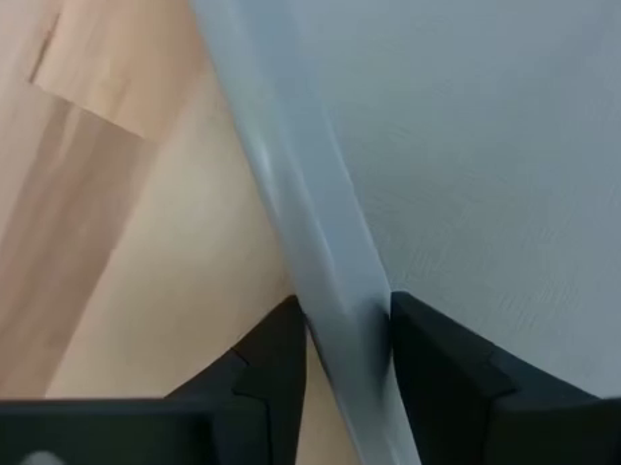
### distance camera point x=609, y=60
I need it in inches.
4.4 in

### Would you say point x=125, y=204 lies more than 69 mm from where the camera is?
Yes

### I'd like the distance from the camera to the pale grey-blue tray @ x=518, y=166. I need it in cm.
11.3 cm

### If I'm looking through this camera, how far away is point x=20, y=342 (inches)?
4.7 in

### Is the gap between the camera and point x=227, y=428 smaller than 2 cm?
No

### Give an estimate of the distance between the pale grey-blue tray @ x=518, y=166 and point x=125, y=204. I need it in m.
0.106 m

